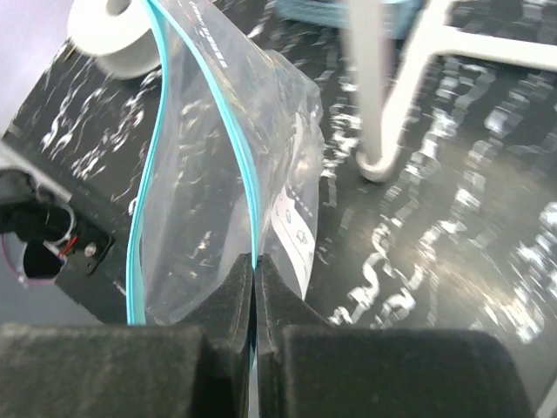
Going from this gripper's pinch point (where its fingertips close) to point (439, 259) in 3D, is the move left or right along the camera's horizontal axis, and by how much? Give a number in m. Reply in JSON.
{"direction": "right", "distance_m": 0.190}

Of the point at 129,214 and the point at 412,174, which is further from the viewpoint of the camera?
the point at 129,214

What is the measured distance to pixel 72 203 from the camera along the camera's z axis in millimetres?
597

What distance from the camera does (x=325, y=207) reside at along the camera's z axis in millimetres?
484

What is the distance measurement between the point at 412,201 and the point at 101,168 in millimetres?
473

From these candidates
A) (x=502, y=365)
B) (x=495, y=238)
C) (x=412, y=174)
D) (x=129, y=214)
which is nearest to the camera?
(x=502, y=365)

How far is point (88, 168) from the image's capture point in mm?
606

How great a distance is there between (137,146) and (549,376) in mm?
595

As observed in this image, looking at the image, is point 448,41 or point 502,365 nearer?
point 502,365

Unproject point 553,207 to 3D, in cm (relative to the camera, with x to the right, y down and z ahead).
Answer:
(29.5, -0.1, 41.7)

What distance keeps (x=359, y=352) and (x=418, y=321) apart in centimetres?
43.0

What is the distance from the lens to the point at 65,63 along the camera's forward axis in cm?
69.0

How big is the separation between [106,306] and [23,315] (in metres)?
0.158

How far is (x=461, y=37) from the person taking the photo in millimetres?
468

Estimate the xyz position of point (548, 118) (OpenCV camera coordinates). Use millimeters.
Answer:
(307, -102, 443)

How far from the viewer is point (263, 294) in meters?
0.101

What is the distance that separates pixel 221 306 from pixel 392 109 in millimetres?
431

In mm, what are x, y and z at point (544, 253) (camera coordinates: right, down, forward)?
(279, 47, 408)

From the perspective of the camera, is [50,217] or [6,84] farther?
[6,84]

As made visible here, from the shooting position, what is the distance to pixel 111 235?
0.559 meters

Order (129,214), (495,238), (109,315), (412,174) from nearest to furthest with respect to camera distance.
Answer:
(495,238) < (412,174) < (109,315) < (129,214)

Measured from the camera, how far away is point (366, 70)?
0.269 meters

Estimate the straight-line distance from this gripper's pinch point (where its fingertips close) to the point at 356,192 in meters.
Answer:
0.349

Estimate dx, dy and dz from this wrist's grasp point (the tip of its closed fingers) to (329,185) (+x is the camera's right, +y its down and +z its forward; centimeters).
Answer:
(7.4, -5.0, 34.1)

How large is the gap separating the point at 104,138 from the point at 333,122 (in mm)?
379

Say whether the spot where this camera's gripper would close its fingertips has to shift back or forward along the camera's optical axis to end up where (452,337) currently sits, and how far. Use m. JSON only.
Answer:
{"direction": "back", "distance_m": 0.114}

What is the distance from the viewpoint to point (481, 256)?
42.3 cm
